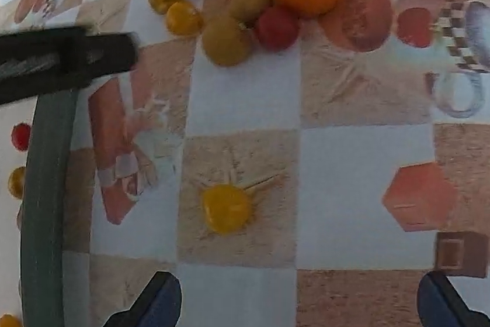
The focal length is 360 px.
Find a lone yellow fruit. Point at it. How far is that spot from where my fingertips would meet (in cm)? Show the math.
Where the fingertips would meet: at (300, 281), depth ≈ 12.9 cm
Lone yellow fruit: at (226, 207), depth ≈ 15.9 cm
Forward = object depth - fingertip depth = 15.9 - 12.9 = 3.0 cm
Right of the fingertips ≈ -3.3 cm
Down from the fingertips ≈ -2.5 cm
Total distance = sqrt(forward^2 + right^2 + down^2) = sqrt(3.0^2 + (-3.3)^2 + (-2.5)^2) = 5.1 cm
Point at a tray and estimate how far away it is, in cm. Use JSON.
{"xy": [40, 221], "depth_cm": 17.9}
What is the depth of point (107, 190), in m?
0.194
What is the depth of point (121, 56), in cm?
13.9
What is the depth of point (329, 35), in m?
0.180
